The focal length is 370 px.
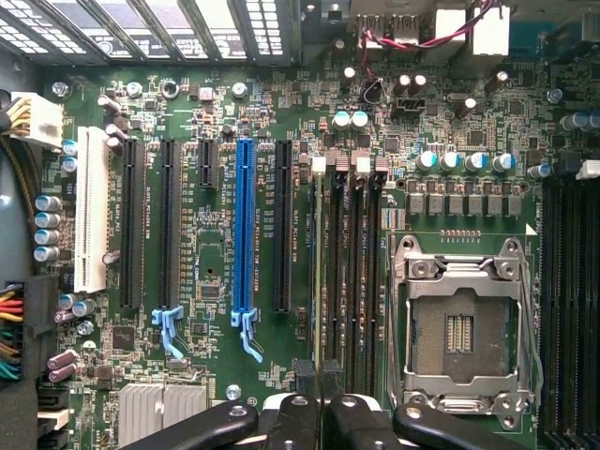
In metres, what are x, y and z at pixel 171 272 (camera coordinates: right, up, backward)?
(-0.069, -0.023, -0.198)

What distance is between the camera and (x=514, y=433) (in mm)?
198

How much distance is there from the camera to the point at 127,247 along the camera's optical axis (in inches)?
7.70

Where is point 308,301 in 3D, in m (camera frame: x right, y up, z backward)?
(0.005, -0.039, -0.201)

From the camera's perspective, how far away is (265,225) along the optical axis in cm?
20.2

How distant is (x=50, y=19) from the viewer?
162 millimetres

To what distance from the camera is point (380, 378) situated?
0.651ft

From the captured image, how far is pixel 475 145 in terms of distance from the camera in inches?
7.87

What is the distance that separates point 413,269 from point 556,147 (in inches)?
4.07

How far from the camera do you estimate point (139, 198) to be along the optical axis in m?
0.199

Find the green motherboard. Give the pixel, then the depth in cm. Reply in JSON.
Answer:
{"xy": [216, 123], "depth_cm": 20.3}

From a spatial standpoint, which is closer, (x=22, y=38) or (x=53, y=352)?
(x=22, y=38)

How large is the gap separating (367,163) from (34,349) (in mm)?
192

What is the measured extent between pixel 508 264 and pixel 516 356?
50 mm

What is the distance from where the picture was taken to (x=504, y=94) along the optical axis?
20.0cm

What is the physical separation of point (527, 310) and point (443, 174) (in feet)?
0.281
